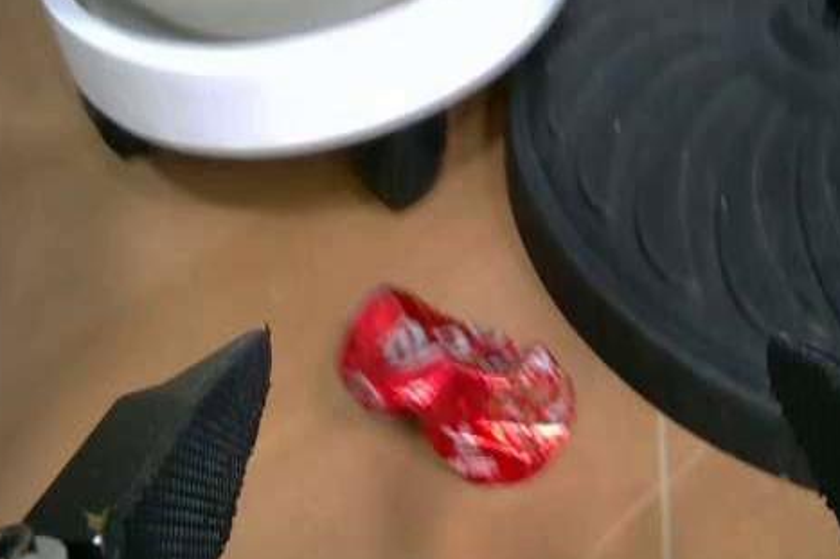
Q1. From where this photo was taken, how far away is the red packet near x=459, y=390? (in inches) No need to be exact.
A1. about 11 inches

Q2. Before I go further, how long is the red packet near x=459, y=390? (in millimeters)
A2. about 117 millimeters

